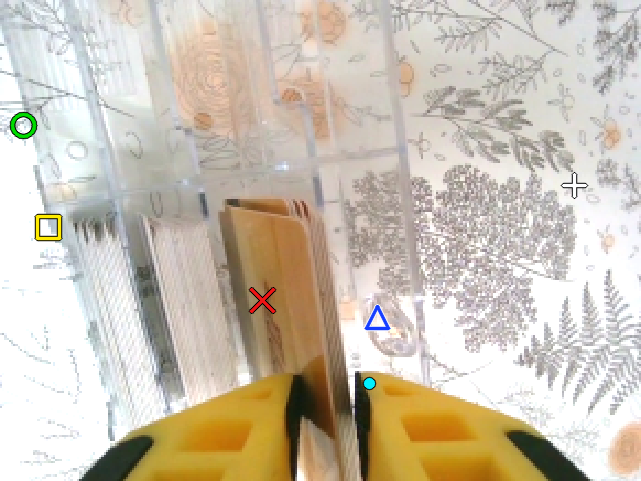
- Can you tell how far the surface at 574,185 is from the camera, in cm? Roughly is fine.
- The range from the camera to the surface at 574,185 is 24 cm.
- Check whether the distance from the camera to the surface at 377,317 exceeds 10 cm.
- Yes
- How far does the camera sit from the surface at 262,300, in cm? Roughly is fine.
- The surface at 262,300 has a depth from the camera of 10 cm.
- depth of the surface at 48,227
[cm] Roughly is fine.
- The surface at 48,227 appears at a camera distance of 16 cm.
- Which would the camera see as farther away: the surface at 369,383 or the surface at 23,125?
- From the camera's viewpoint, the farther of the surface at 369,383 and the surface at 23,125 is the surface at 23,125.
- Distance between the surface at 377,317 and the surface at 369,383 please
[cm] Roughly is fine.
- Straight-line distance, the surface at 377,317 to the surface at 369,383: 13 cm.
